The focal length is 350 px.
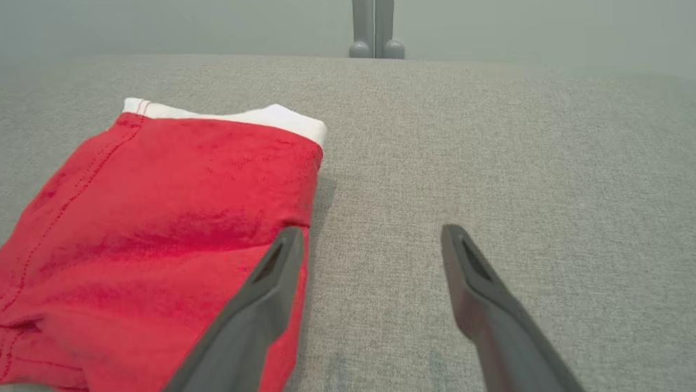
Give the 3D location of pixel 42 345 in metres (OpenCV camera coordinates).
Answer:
(-0.140, 0.069, 0.155)

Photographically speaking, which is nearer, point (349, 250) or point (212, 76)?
point (349, 250)

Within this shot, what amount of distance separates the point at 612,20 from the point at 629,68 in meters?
0.106

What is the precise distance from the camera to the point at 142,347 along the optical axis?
0.452 feet

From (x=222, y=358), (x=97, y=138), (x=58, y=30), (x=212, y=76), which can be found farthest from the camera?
(x=58, y=30)

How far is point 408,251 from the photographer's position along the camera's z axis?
0.195 meters

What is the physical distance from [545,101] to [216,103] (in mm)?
279

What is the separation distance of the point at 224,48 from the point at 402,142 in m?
0.554

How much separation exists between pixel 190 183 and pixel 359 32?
1.784ft

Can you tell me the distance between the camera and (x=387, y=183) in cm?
22.9

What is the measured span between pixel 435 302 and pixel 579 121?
0.204 m

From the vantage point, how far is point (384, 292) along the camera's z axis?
0.179m

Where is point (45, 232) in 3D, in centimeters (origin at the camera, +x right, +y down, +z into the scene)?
(-14.9, 1.8, 17.0)

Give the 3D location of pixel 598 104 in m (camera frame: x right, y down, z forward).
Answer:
(0.212, -0.078, 0.286)

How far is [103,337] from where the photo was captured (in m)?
0.140

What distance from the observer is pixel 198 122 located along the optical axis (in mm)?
189

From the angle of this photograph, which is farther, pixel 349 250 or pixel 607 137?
pixel 607 137

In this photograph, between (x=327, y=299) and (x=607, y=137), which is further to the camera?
(x=607, y=137)

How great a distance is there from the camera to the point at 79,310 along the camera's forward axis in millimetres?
151

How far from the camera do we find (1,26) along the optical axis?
68.7 cm

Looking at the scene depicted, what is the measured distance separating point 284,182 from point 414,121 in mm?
140

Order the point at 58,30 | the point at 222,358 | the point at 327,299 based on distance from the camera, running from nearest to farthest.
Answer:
the point at 222,358
the point at 327,299
the point at 58,30

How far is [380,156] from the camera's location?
246mm
